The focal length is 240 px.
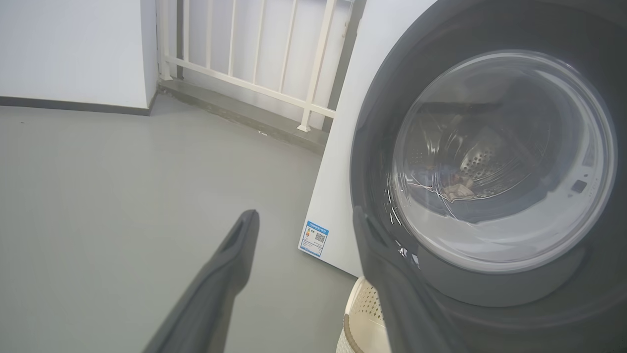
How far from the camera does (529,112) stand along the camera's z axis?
42.2 cm

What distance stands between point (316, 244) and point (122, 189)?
2.092ft

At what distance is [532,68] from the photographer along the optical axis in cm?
37.9

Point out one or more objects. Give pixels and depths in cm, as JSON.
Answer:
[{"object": "washing machine", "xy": [343, 147], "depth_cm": 54.9}]

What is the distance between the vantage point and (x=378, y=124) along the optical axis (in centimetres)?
47.1

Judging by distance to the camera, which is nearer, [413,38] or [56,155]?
[413,38]

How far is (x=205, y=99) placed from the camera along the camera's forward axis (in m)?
1.384

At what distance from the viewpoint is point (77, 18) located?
958 millimetres

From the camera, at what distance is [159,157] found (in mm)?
957

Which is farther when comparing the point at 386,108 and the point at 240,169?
the point at 240,169

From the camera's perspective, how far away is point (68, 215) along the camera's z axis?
619 mm

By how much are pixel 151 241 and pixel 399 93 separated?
2.253ft

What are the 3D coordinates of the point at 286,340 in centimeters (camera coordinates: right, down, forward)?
(-5.5, 33.9, 50.2)

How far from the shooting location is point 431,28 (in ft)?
1.259

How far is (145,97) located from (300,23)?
0.853 m

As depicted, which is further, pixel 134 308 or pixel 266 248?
pixel 266 248

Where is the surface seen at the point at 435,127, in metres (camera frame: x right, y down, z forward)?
(0.242, -0.098, 0.479)

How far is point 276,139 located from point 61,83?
3.433 feet
